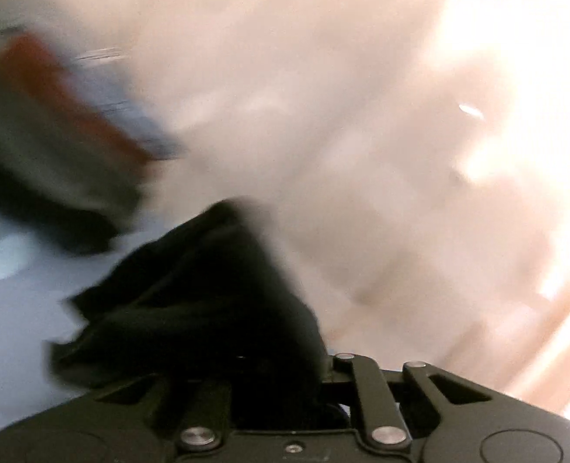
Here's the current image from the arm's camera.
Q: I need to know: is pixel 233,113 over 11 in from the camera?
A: yes
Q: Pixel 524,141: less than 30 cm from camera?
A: no
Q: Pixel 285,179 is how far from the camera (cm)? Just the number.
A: 64.7
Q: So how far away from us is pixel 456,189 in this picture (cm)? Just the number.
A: 65.9
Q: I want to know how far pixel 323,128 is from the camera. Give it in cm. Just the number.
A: 62.6
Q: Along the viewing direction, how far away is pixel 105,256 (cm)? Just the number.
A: 37.2
